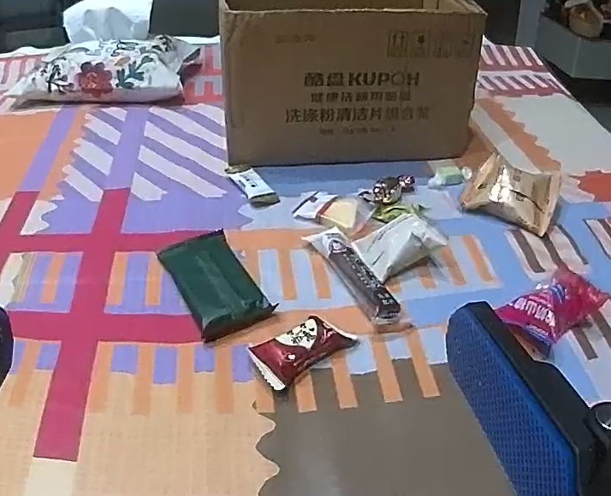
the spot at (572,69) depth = 86.7 inches
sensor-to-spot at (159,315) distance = 13.4 inches
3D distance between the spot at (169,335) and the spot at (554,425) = 11.1 inches
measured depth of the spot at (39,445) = 10.0 inches
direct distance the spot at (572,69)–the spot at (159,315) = 97.7 inches
